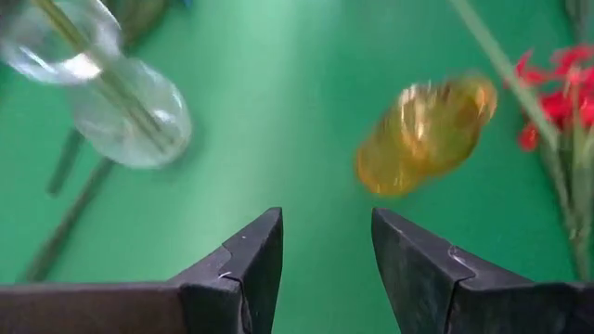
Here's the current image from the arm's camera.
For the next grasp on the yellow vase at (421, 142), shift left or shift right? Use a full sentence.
For alignment with the yellow vase at (421, 142), the direction of travel is right.
